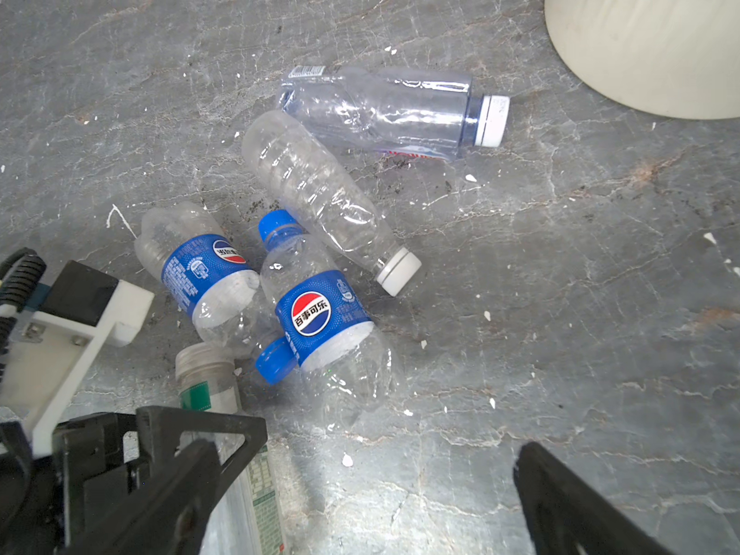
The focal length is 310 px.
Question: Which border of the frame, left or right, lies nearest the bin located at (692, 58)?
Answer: Right

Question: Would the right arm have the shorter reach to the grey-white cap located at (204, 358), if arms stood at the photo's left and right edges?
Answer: No

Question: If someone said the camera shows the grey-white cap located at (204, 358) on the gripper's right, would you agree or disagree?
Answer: Disagree

